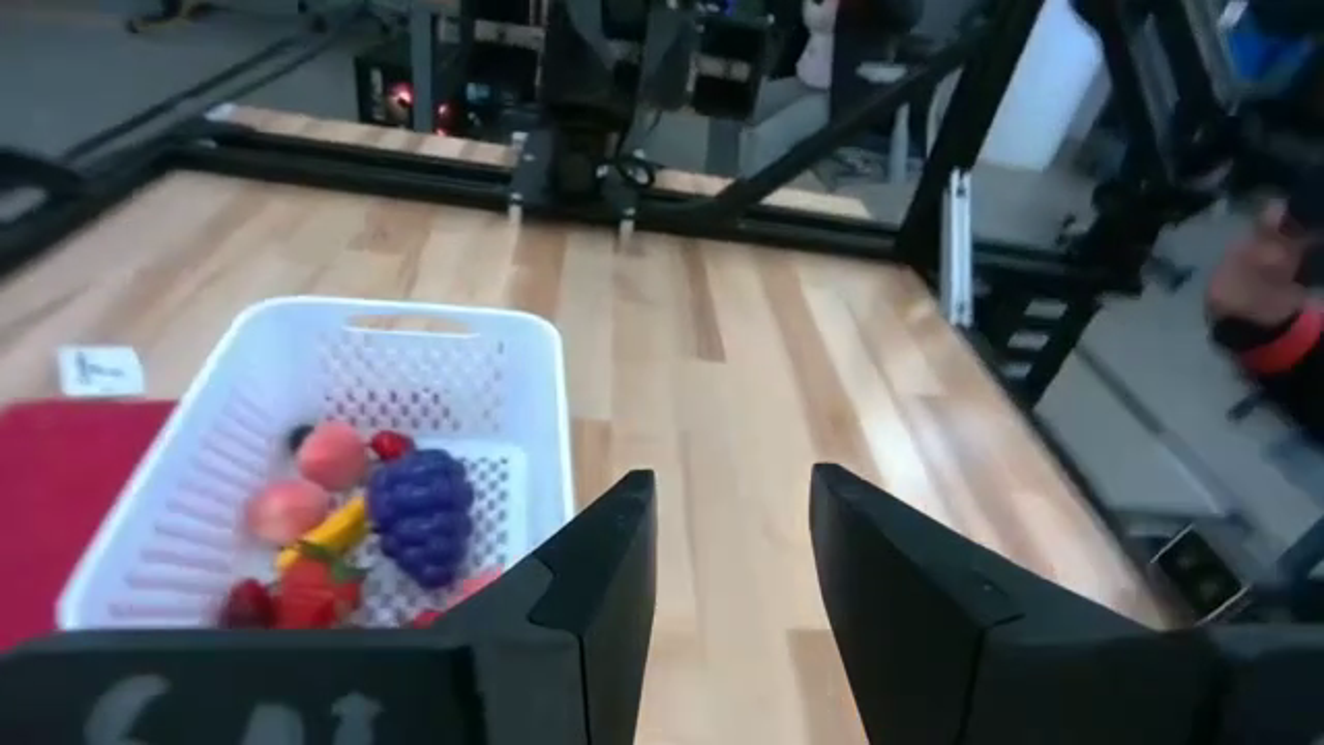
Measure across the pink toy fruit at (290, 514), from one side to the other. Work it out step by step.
Physical span ≈ 2.9 cm
Edges: (266, 486), (305, 531)
Span in pixels = sqrt((305 - 266)^2 + (531 - 486)^2) = 60 px
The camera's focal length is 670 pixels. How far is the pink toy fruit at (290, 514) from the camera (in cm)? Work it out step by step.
Depth = focal length * physical span / span in pixels = 670 * 2.9 / 60 = 32.4 cm
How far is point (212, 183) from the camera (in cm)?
62.5
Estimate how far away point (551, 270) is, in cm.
61.6
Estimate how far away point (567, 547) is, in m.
0.08
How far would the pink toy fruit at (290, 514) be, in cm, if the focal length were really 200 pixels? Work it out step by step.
Depth = focal length * physical span / span in pixels = 200 * 2.9 / 60 = 9.7 cm
